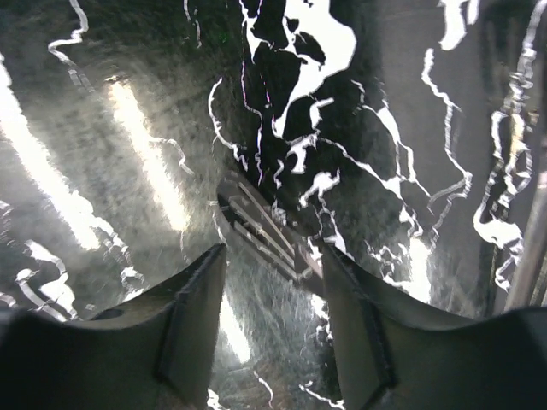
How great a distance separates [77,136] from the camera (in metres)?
0.141

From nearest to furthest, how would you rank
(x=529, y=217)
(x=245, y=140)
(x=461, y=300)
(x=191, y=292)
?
1. (x=191, y=292)
2. (x=245, y=140)
3. (x=529, y=217)
4. (x=461, y=300)

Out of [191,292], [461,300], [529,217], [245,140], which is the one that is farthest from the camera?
[461,300]

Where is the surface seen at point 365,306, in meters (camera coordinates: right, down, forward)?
(0.021, 0.024, 0.081)

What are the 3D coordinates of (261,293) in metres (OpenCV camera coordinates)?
(-0.009, 0.049, 0.195)

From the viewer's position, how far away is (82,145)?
14.3 cm

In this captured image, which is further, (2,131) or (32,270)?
(32,270)

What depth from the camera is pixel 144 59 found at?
12.7 centimetres

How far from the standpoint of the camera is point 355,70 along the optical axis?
13.2cm

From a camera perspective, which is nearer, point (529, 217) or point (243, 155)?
point (243, 155)

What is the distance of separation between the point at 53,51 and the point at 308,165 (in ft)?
0.359

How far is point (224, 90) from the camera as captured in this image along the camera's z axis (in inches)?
5.28

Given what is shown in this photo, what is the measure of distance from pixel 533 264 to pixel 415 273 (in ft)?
0.229

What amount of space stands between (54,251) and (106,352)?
6.06 inches

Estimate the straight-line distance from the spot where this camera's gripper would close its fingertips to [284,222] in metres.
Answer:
0.024

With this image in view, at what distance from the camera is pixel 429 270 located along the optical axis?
0.191 meters

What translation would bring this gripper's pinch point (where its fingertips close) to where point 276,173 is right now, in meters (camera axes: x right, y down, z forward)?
(0.002, -0.035, 0.006)

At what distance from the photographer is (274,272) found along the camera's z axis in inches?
7.34

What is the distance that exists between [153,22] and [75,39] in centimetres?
3.0

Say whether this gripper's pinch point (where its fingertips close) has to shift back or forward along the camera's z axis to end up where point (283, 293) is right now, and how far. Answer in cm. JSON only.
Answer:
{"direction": "forward", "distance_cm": 4.6}

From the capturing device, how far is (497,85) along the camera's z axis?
5.43 inches

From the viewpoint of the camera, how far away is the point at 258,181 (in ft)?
0.512

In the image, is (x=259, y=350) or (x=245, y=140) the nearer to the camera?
(x=245, y=140)

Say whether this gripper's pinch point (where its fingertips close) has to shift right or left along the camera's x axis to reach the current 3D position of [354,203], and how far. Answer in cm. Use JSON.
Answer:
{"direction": "right", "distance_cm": 4.0}

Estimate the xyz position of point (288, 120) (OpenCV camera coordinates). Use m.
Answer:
(0.005, -0.038, 0.142)

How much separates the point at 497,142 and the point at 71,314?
0.246 metres

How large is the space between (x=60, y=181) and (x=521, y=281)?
25.8 centimetres
